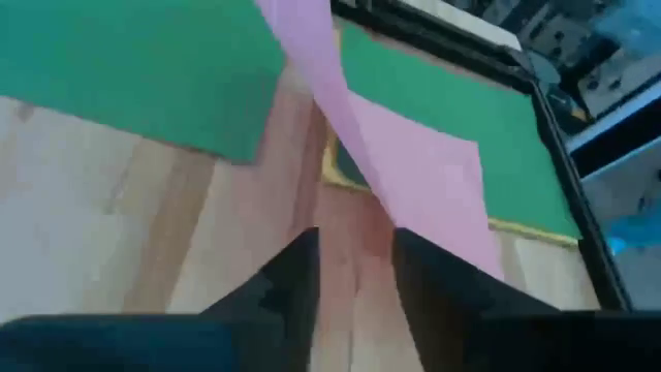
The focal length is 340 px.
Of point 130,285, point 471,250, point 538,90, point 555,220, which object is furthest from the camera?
point 538,90

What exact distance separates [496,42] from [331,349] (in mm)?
536

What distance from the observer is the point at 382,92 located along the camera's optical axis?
40.2 cm

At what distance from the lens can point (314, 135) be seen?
13.12 inches

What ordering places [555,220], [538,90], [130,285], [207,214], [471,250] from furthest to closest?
1. [538,90]
2. [555,220]
3. [471,250]
4. [207,214]
5. [130,285]

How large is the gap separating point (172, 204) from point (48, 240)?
0.246 feet

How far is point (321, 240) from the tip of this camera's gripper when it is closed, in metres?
0.169

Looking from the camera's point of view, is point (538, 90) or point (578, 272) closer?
point (578, 272)

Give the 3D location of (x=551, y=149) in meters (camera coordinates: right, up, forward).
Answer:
(0.303, 0.053, 0.456)

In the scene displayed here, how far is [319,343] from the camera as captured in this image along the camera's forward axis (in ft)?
0.759

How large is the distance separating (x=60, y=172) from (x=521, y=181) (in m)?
0.454

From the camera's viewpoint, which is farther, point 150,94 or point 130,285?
point 150,94

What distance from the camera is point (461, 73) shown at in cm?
49.2

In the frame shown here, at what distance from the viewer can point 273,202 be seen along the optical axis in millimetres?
278

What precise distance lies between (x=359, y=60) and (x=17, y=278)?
381 millimetres

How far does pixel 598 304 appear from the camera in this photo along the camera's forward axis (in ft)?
1.146

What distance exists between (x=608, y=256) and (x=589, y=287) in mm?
49

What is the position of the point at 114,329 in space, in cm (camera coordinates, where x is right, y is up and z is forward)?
(-2.2, -1.5, 3.4)

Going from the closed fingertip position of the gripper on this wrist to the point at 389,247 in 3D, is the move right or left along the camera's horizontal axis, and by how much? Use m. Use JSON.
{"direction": "right", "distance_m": 0.042}

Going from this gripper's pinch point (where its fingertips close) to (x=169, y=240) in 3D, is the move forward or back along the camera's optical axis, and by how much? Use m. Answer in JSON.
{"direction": "forward", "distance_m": 0.124}

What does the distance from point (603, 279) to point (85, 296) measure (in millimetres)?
473

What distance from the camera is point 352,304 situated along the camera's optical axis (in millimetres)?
255

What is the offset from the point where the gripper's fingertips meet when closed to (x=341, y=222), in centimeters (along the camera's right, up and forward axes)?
(-0.1, -1.2, 18.1)

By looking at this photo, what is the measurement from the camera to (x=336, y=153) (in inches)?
12.78

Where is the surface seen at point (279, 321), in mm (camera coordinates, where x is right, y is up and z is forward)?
(-8, -21, 53)

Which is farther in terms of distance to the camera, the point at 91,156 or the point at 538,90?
the point at 538,90

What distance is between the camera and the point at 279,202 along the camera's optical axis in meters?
0.280
